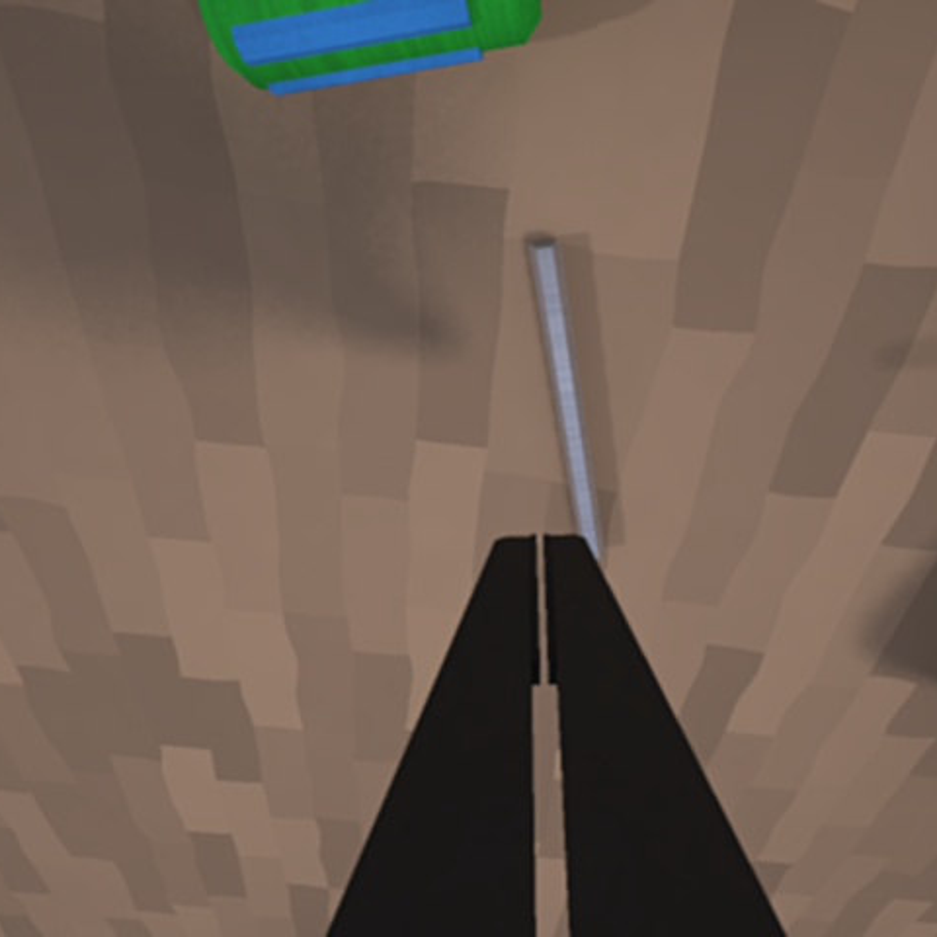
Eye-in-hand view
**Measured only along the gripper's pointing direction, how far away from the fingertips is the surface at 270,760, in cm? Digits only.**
6

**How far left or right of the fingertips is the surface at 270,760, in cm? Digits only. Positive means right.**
-10

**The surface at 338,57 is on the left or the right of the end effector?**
left

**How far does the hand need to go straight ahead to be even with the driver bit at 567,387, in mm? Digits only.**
47

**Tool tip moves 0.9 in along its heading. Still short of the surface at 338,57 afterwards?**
yes

